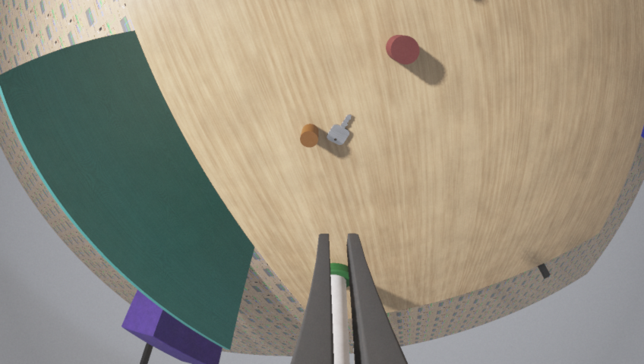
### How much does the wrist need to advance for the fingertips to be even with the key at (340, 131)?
22.0 cm

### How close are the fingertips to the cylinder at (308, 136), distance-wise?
20.3 cm

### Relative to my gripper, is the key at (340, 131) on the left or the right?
right

